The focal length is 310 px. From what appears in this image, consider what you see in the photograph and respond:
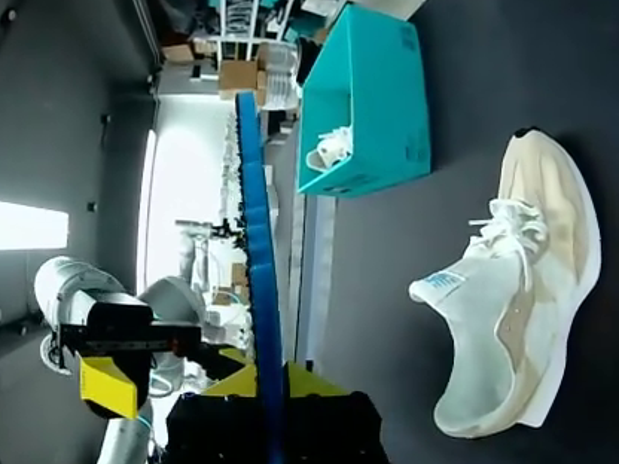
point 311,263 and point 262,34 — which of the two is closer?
point 311,263

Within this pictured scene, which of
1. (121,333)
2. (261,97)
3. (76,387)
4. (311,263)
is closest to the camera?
(121,333)

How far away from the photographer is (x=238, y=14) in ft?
9.571

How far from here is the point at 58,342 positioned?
160 millimetres

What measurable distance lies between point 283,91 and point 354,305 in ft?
7.776

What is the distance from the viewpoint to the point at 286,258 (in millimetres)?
1652

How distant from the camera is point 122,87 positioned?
14.115 feet

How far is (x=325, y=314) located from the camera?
0.972 m

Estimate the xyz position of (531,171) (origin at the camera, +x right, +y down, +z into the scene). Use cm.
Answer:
(19.1, -5.3, 21.4)

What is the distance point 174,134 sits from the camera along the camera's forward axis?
459.7cm

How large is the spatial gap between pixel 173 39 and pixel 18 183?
9.982ft

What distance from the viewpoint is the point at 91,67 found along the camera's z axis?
10.558 ft

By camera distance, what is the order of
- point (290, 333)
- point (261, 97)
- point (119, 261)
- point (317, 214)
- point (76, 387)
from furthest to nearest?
1. point (119, 261)
2. point (76, 387)
3. point (261, 97)
4. point (290, 333)
5. point (317, 214)

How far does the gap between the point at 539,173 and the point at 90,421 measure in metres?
5.759

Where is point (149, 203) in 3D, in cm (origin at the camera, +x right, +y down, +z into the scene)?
(-254.3, -49.4, 452.9)

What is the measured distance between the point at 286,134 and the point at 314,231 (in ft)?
8.334

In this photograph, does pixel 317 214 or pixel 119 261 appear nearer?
pixel 317 214

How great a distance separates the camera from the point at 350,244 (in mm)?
794

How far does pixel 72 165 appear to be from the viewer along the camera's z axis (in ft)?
10.834

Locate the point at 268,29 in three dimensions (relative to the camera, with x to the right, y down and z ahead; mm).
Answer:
(-438, -2563, 3311)

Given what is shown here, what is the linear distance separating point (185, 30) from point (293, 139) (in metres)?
2.585

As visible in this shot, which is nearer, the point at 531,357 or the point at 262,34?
the point at 531,357

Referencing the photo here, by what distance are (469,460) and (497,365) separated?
20.0 cm
